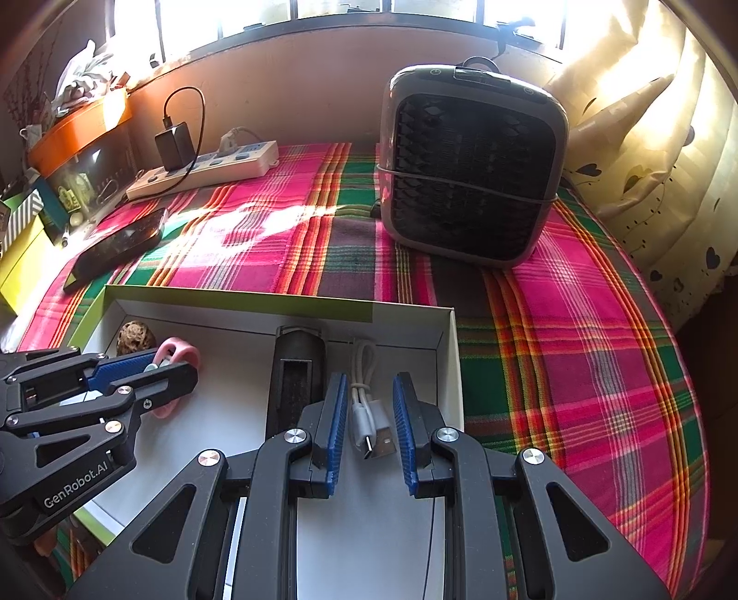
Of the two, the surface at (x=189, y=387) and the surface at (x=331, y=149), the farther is the surface at (x=331, y=149).
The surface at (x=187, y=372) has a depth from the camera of 4.9in.
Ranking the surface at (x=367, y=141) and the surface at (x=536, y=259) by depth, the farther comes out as the surface at (x=367, y=141).
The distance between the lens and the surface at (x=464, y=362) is 5.9in.
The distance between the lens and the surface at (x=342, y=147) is 14.3in.
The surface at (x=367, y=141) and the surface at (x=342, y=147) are 1.8in apart.
